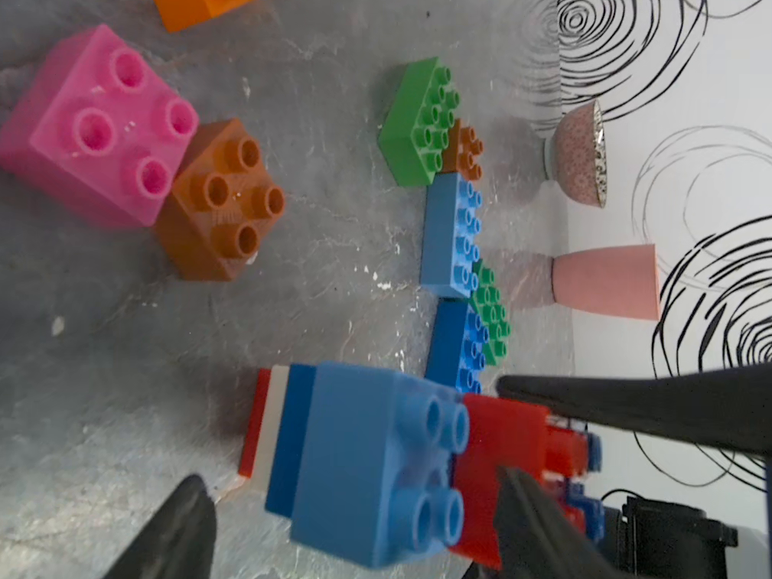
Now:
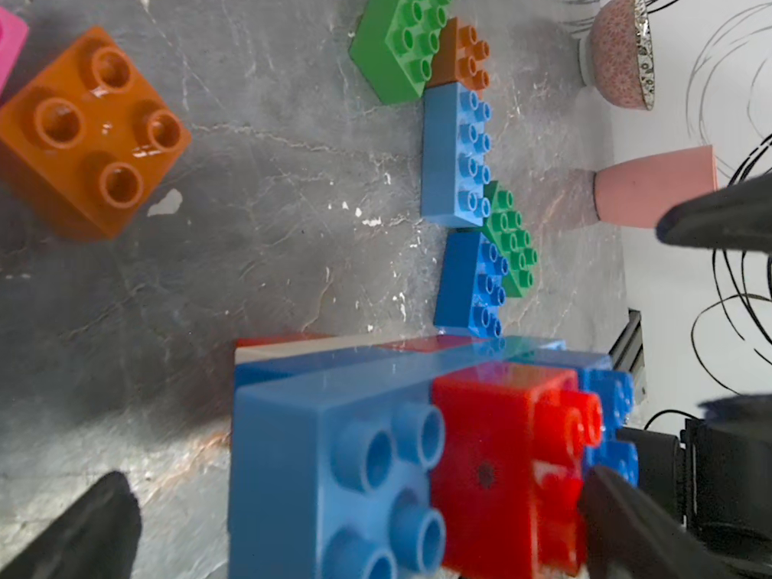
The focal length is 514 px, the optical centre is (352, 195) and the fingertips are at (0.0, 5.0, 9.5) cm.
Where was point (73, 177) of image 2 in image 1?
[218, 232]
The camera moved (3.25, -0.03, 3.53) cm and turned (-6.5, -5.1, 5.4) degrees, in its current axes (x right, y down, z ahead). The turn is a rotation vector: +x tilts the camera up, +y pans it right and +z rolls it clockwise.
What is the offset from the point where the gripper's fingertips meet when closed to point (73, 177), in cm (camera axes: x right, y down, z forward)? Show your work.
Match in image 1: (218, 232)
Lens distortion: small
With the camera's turn undone = (218, 232) rotated by (6.5, 5.1, -5.4) degrees = (267, 184)
Disparity in x = 267 - 73 = 194 px
Pixels from centre = 267 - 352 = -85 px
Depth = (focal length × move right - pixels from centre × move ahead) / disparity = (514 × 3.25 - (-85) × 3.53) / 194 = (1670.5 - (-300.05)) / 194 = 1970.55 / 194 = 10.2 cm
Right of the camera = (x - centre x) × depth / focal length = (73 - 352) × 10.2 / 514 = -5.5 cm
Down from the camera = (y - centre y) × depth / focal length = (177 - 195) × 10.2 / 514 = -0.4 cm
Offset = (right, down, depth) - fingertips = (-5.5, -0.4, 10.2) - (0.0, 5.0, 9.5) = (-5.5, -5.4, 0.7) cm
Would closing now pinch that exact spot? no
